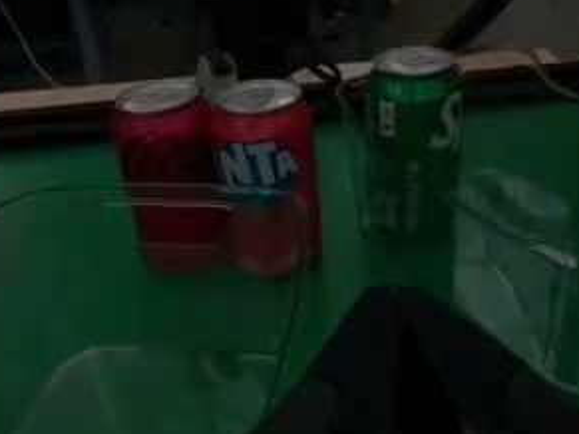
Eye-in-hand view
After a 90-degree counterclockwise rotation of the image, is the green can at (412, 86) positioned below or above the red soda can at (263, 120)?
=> above
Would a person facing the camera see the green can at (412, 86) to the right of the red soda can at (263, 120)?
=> no
